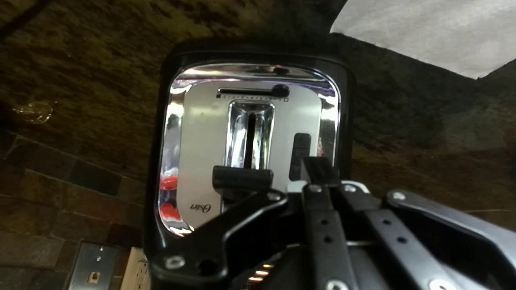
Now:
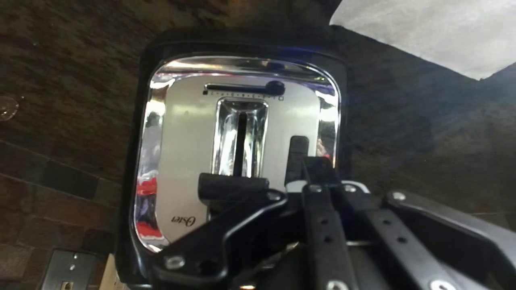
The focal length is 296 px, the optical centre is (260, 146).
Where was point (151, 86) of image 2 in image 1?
[171, 91]
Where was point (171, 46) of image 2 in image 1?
[189, 55]
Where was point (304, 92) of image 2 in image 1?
[307, 94]
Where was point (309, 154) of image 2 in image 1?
[311, 149]
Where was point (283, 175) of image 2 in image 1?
[288, 167]
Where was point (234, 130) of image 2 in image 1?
[244, 129]
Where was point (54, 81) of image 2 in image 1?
[84, 88]
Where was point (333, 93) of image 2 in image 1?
[333, 94]
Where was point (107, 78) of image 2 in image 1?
[131, 84]
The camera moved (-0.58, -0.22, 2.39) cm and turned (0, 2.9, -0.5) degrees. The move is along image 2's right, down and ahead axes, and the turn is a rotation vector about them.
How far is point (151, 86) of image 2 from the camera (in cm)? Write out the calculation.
In image 1: (171, 91)
Lens distortion: small
Corrected for the turn = (171, 91) rotated by (0, -2.9, 0.5) degrees = (155, 89)
Shift in x = 155 - 151 = 4 px, too small to triangulate
Depth ~ 20.8 cm
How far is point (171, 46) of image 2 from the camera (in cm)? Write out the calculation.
In image 1: (189, 55)
Lens distortion: small
Corrected for the turn = (189, 55) rotated by (0, -2.9, 0.5) degrees = (174, 53)
Shift in y = 53 - 46 = 7 px, too small to triangulate
Depth ~ 21.4 cm
